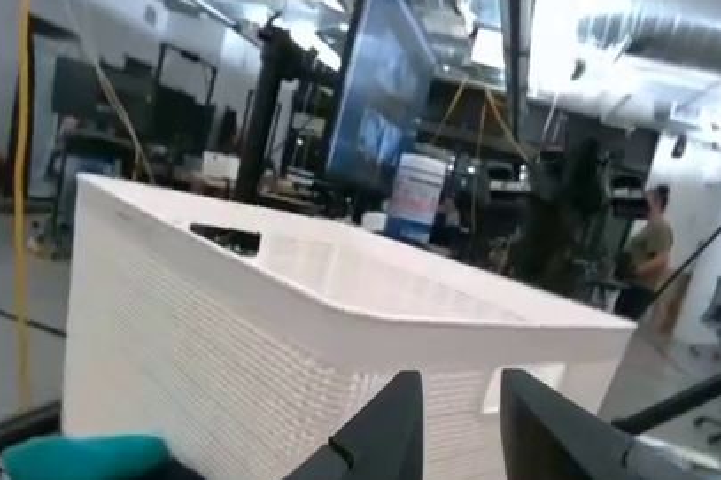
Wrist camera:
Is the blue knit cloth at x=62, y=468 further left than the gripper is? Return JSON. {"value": true}
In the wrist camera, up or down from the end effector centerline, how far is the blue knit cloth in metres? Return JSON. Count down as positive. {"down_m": 0.097}
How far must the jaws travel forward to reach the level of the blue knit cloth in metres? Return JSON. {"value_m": 0.102}
